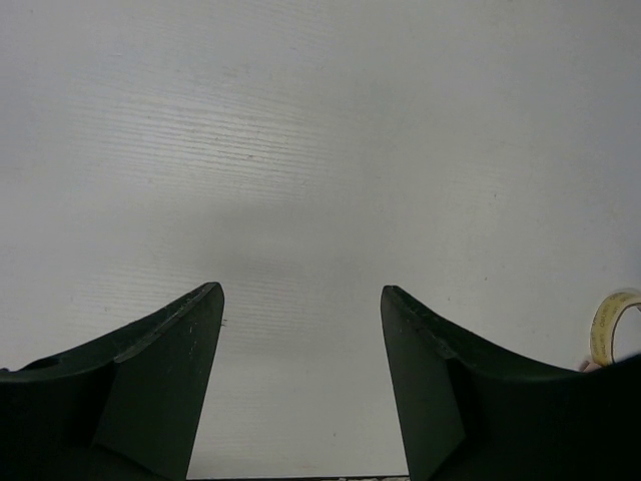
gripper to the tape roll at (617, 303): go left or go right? right
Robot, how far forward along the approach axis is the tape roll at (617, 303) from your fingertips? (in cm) about 11.4 cm
